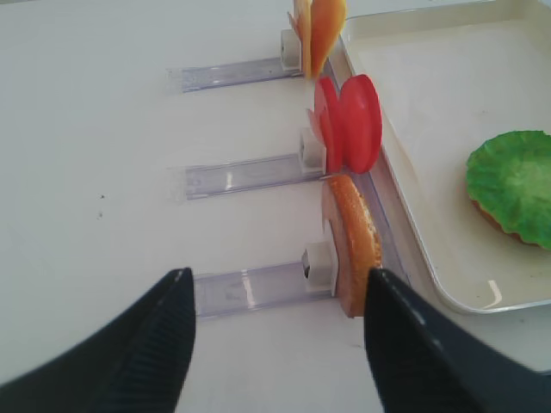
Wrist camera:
The spot at <35, 394> and the spot at <326, 27>: which one is nearer to the camera?
=> spot at <35, 394>
What's the depth of the spot at <56, 376> in this frame (millimetres)? No need to be exact.
=> 67
Could you work out the distance between the spot at <251, 69> and the spot at <35, 394> (millimetres)? No need to be exact.
=> 459
depth of the spot at <217, 260>
Measure in millimetres. No need to be exact.
=> 347
How far away from the viewer does the spot at <385, 78> sit (millimetres)? No need to be exact.
=> 469
the spot at <99, 379> further than 91 mm from cam
Yes or no?
=> no
